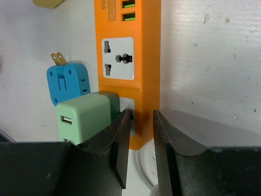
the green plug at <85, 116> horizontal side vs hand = left
